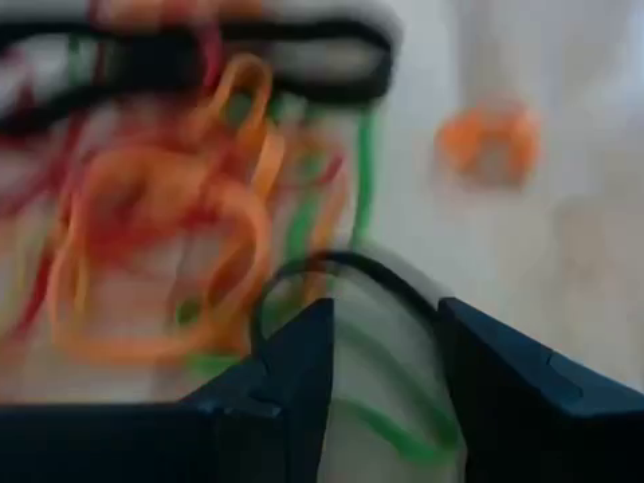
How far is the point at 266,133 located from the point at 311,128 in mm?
20

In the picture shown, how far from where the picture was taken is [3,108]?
143 millimetres

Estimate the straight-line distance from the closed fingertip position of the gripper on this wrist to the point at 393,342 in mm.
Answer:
15

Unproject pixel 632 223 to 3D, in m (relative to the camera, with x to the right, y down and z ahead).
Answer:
(0.109, -0.006, 0.145)

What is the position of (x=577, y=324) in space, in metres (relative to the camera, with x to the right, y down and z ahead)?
(0.078, 0.025, 0.126)

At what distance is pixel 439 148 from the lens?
15.7 cm

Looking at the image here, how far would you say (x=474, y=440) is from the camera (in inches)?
3.23

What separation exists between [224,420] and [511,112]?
0.169 m

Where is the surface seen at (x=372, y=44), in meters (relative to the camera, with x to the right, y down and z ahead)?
(0.019, -0.073, 0.161)

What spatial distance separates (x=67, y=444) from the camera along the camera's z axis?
0.035 meters

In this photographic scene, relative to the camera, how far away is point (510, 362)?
68 millimetres

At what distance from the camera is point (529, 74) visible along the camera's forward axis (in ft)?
0.588

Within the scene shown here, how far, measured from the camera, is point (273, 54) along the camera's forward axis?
153 millimetres

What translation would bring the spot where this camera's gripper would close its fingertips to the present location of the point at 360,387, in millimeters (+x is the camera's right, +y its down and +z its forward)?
(-7, 19, 7)

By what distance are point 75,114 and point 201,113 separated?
0.041 metres

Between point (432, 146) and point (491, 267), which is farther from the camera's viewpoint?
point (432, 146)

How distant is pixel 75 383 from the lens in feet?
0.384

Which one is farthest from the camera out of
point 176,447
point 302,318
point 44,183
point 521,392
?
point 44,183

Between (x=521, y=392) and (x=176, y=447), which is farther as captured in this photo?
(x=521, y=392)

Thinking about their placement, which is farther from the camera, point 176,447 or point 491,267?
point 491,267

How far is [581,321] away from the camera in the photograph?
12.7 centimetres

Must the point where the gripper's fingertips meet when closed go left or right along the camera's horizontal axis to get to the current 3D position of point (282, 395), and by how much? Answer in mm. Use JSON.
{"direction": "left", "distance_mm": 23}

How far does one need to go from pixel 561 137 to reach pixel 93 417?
0.582ft

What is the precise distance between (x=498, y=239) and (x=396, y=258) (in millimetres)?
36

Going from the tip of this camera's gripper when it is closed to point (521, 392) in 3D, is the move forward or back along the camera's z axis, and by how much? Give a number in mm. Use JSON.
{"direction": "back", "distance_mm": 45}

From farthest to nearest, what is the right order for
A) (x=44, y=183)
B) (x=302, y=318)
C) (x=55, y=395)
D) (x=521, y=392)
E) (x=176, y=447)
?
(x=44, y=183)
(x=55, y=395)
(x=302, y=318)
(x=521, y=392)
(x=176, y=447)
